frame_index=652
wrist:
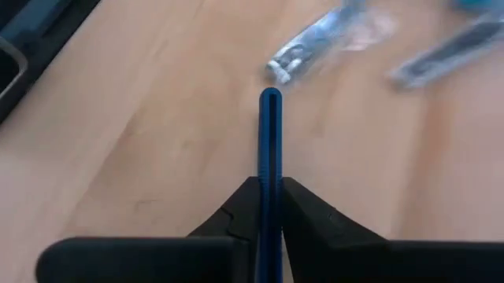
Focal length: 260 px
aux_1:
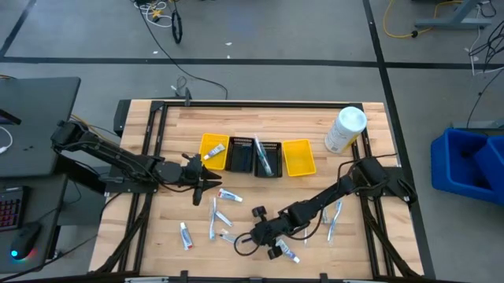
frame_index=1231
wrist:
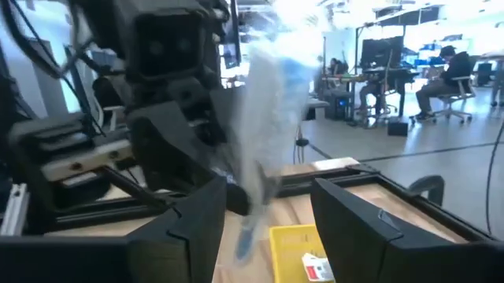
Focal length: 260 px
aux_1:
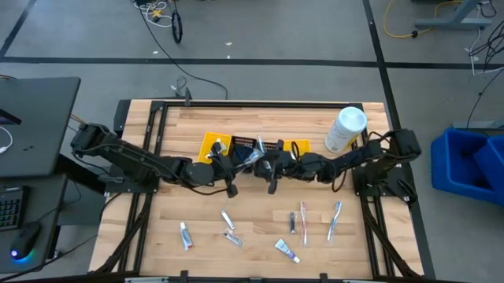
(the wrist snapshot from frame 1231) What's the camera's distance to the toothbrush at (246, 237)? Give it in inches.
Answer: 5.1
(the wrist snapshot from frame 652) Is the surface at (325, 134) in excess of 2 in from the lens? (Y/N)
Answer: Y
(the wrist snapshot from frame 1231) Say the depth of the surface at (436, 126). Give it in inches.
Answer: 157.3
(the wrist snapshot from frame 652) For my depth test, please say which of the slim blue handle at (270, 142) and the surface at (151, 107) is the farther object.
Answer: surface at (151, 107)
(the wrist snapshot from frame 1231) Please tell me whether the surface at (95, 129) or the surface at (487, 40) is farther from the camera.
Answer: surface at (487, 40)
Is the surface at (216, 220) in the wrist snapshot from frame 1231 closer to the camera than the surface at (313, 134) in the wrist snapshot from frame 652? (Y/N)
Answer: Y
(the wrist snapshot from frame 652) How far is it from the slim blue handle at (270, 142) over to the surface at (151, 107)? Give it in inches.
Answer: 2.6
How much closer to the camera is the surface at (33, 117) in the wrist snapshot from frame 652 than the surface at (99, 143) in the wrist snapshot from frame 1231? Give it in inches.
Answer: 1.1
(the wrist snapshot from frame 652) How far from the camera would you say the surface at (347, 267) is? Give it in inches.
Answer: 1.9
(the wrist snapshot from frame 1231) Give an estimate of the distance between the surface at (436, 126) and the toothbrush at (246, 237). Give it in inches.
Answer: 191.7
